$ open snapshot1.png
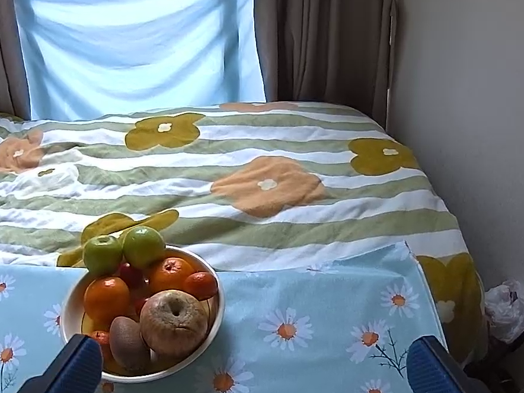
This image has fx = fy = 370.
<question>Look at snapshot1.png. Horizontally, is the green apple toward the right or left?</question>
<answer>Left.</answer>
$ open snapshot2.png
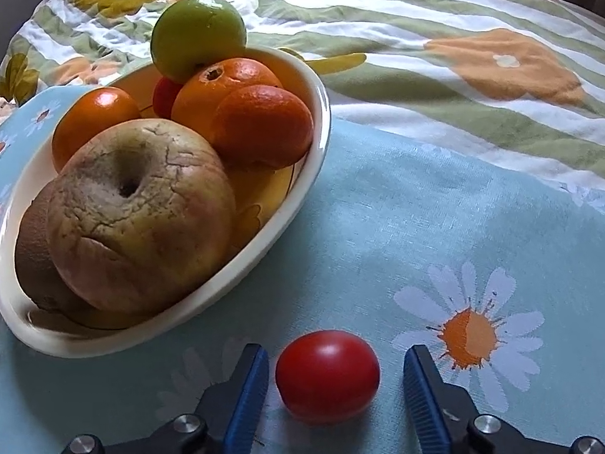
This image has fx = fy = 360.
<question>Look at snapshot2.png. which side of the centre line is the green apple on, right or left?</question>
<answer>Left.</answer>
